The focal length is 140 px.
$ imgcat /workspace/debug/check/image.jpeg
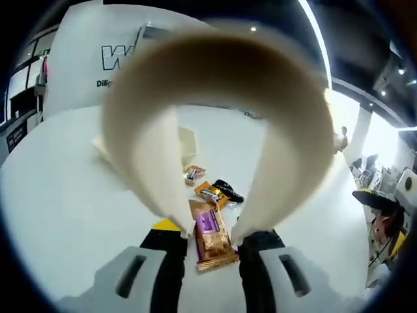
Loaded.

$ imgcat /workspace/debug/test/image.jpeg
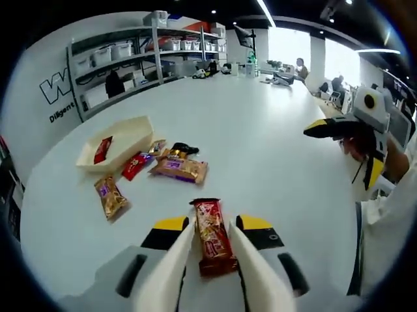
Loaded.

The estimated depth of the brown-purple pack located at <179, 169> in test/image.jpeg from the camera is eighteen centimetres.
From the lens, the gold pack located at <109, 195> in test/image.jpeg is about fifteen centimetres away.
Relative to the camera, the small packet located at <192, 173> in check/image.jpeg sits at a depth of twenty centimetres.
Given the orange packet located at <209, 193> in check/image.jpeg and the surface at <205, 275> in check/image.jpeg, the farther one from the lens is the orange packet located at <209, 193> in check/image.jpeg.
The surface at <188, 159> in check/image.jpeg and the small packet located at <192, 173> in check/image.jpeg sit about two centimetres from each other.
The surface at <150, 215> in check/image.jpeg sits thirteen centimetres from the camera.
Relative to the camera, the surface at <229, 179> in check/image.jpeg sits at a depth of twenty-two centimetres.
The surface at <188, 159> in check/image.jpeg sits twenty-one centimetres from the camera.
